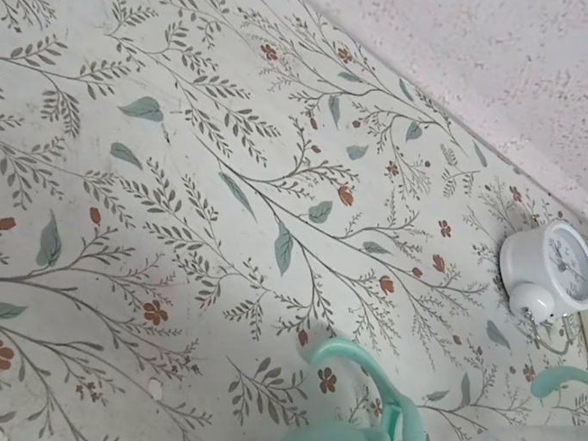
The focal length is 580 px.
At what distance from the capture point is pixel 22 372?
0.273 m

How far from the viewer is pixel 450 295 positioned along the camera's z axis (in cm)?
48.9

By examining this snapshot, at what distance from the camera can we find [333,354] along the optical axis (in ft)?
1.239

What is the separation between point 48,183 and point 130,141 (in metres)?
0.061

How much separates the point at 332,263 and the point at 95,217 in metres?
0.172

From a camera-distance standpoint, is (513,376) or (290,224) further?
(513,376)

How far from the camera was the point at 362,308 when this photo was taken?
1.393 feet

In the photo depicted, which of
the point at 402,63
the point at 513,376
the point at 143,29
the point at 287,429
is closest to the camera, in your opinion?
the point at 287,429

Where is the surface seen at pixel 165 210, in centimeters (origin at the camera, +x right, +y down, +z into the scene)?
(-8.1, -0.4, 36.0)

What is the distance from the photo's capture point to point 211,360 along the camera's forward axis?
0.335 m

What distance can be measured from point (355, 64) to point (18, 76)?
0.301 m

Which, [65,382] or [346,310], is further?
[346,310]

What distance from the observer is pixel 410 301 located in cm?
45.8

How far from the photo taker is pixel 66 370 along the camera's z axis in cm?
28.6

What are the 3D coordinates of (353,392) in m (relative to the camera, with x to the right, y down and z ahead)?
(0.039, 0.111, 0.387)

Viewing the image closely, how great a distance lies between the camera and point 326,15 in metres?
0.556

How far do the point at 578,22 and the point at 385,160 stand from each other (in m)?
0.242

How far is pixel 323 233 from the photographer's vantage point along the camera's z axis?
1.418ft

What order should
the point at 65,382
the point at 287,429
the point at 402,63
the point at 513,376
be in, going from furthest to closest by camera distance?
1. the point at 402,63
2. the point at 513,376
3. the point at 287,429
4. the point at 65,382

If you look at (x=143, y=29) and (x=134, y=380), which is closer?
(x=134, y=380)

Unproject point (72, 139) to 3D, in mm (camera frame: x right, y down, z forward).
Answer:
(-132, -43, 344)

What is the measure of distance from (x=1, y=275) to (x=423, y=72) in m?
0.457

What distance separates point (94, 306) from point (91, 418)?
5.7cm
